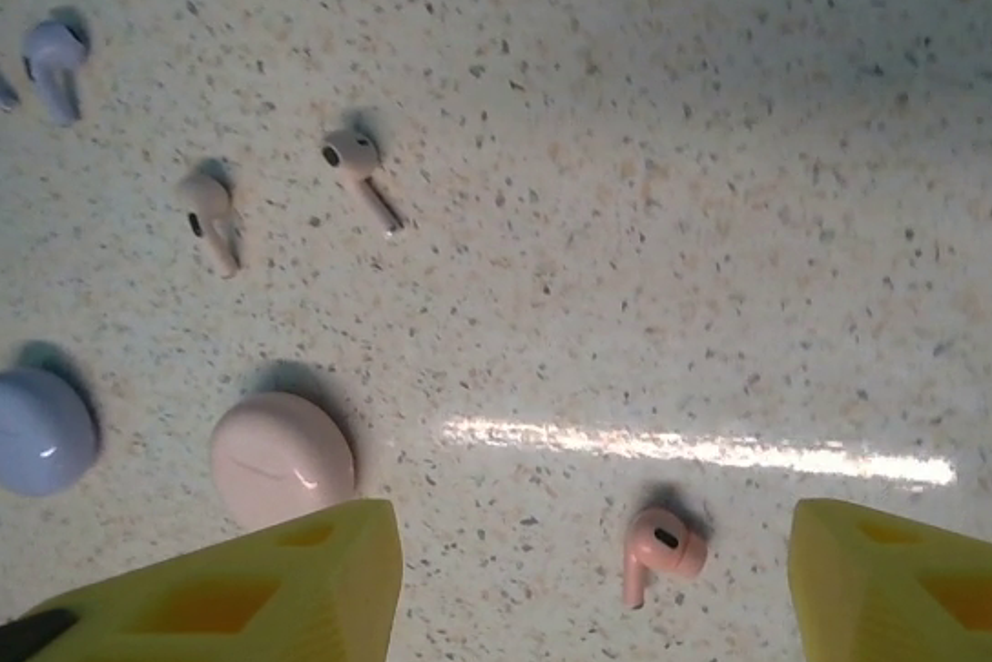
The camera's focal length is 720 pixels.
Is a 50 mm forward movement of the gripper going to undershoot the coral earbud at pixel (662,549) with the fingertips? yes
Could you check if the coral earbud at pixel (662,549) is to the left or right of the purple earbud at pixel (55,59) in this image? right
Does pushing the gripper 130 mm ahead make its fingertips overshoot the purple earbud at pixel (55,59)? no
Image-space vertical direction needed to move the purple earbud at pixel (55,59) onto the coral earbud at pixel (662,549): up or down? down
